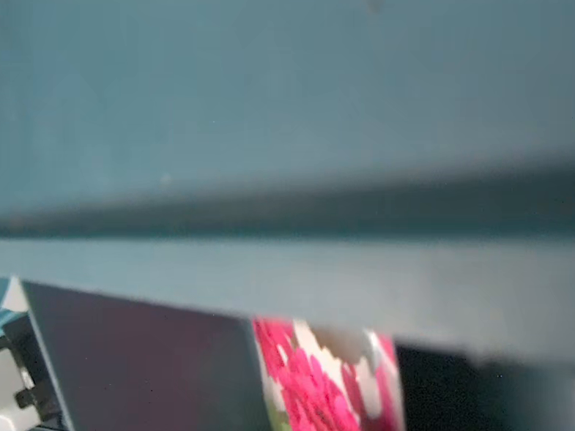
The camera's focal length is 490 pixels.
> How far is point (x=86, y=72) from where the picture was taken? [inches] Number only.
2.3
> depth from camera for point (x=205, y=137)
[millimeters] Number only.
47
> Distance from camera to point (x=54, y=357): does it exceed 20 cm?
no
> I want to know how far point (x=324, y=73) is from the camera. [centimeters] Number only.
3.6
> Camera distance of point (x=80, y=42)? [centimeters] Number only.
5.9
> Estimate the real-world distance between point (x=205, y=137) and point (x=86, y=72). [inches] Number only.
0.8
